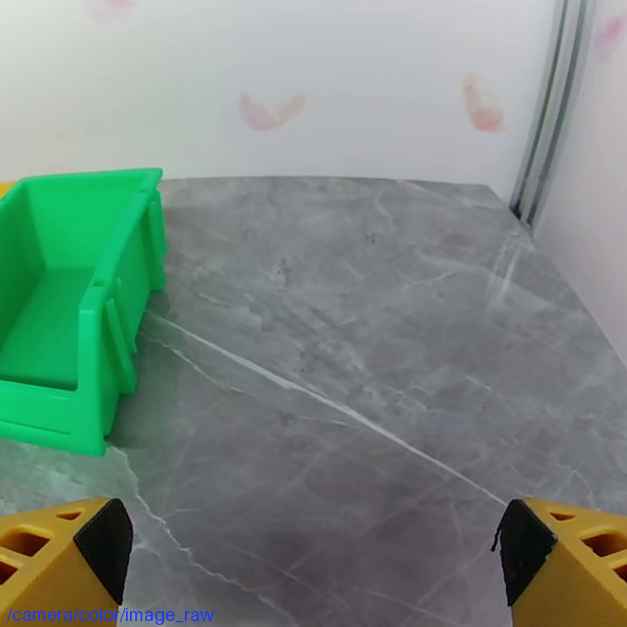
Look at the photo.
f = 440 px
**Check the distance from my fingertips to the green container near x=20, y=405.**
about 6.3 in

